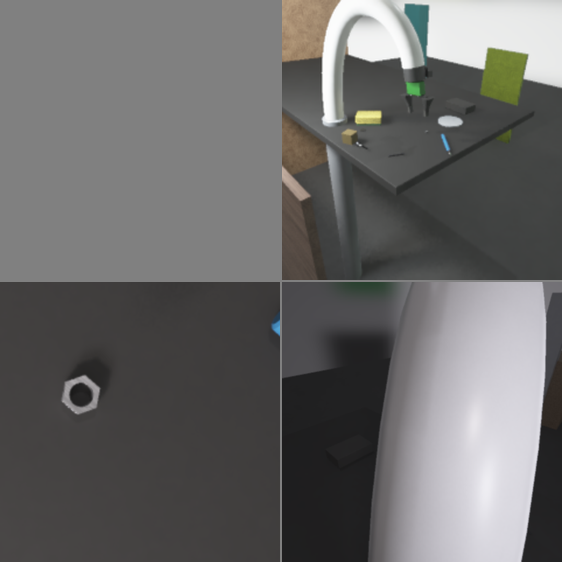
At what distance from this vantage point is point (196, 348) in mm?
205

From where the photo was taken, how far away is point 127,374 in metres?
0.201

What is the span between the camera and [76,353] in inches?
7.81

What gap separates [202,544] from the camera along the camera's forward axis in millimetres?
209
